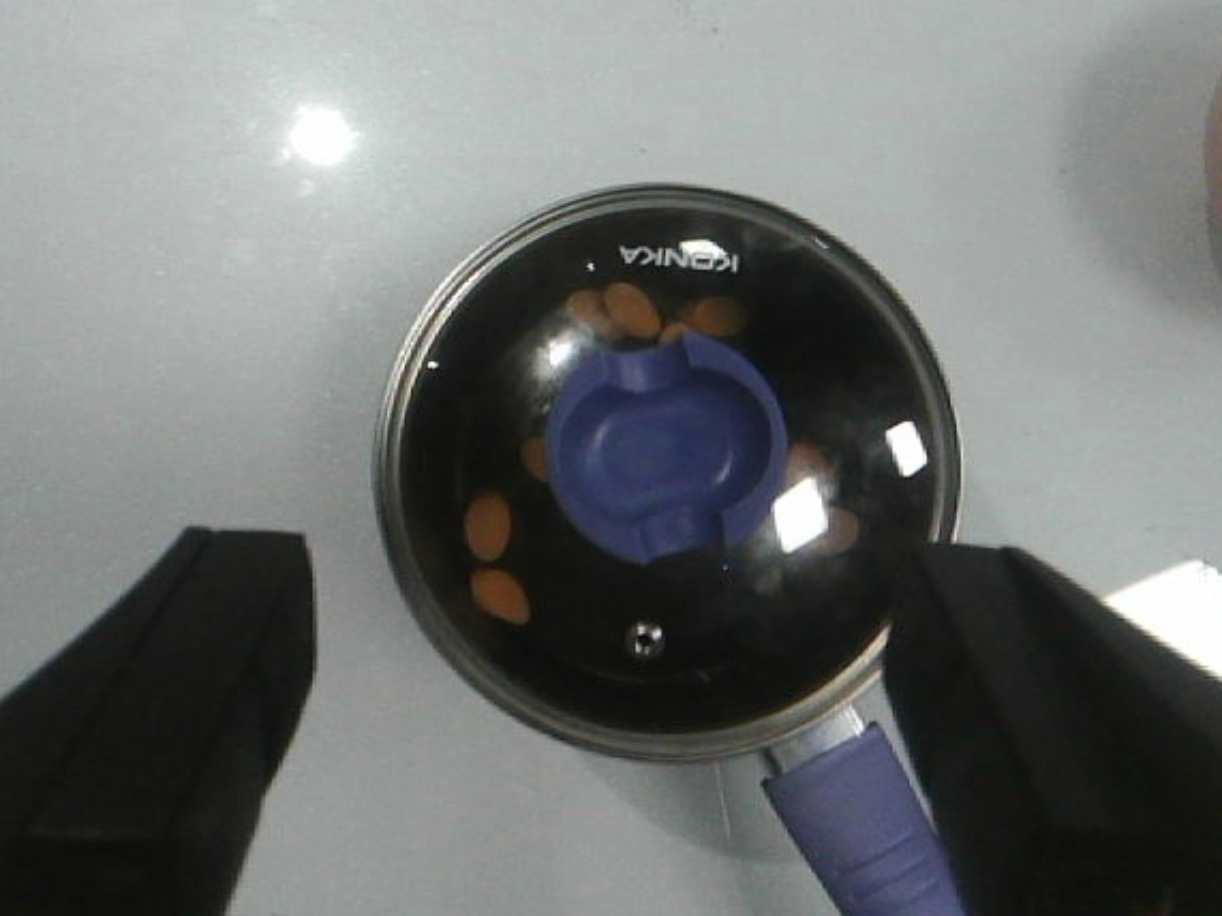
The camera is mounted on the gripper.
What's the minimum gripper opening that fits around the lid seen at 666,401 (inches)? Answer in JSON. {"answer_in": 6.2}
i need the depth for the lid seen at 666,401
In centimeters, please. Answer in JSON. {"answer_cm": 26.7}
